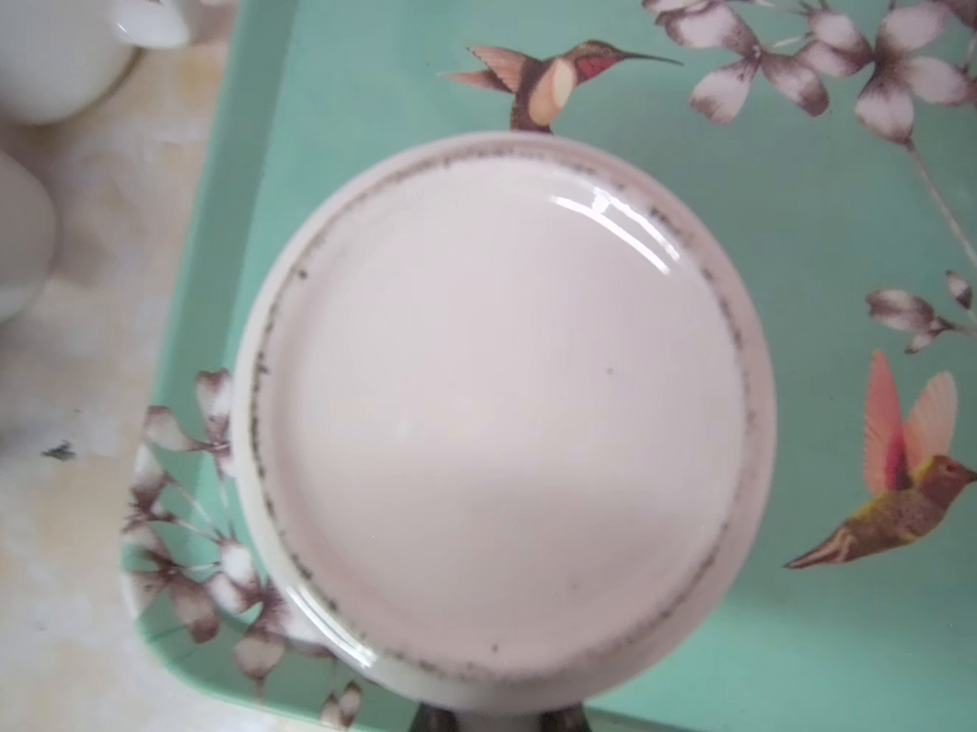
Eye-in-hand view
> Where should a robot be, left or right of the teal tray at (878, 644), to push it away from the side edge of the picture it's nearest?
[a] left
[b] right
[b] right
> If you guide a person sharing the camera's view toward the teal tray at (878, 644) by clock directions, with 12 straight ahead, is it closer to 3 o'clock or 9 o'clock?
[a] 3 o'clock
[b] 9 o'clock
[a] 3 o'clock
